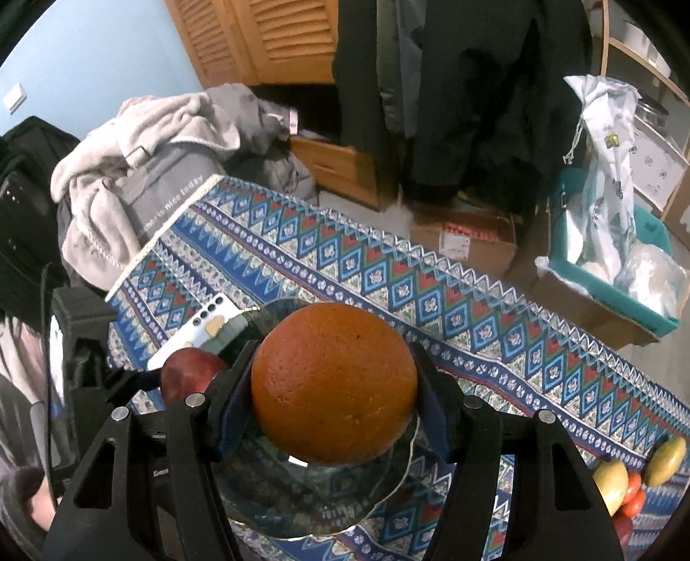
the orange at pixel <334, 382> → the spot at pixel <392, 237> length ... 28 cm
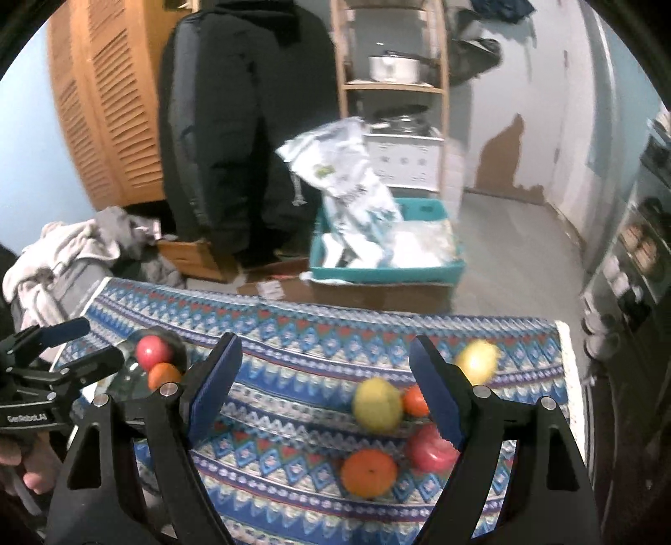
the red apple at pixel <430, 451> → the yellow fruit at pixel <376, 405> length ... 9 cm
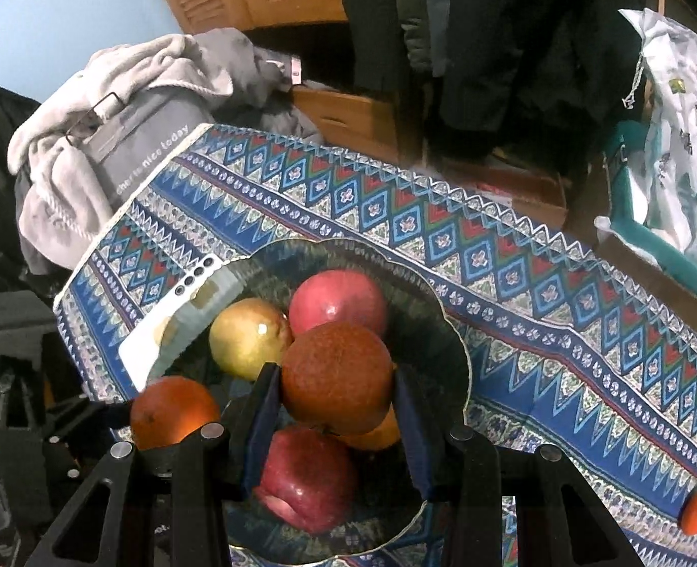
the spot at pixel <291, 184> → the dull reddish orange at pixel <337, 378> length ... 28 cm
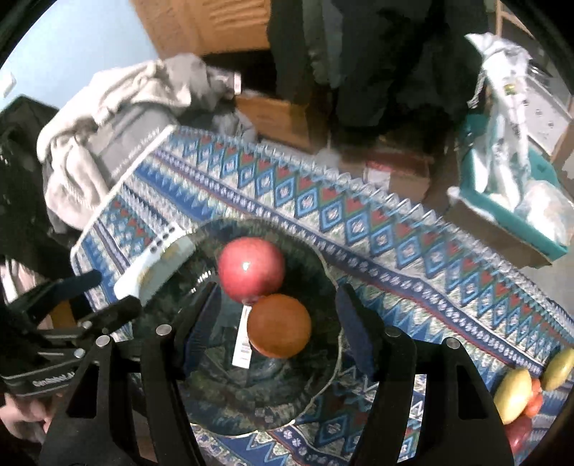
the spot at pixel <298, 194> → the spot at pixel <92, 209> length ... 44 cm
